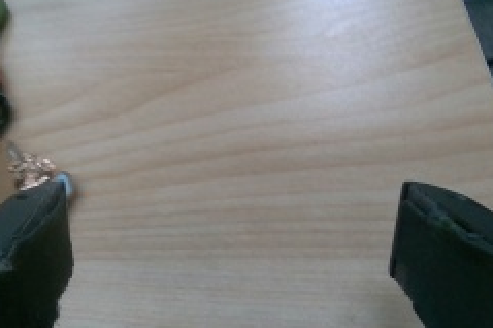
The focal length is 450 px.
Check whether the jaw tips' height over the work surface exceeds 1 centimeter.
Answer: Yep
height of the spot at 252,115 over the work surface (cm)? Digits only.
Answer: 0.0
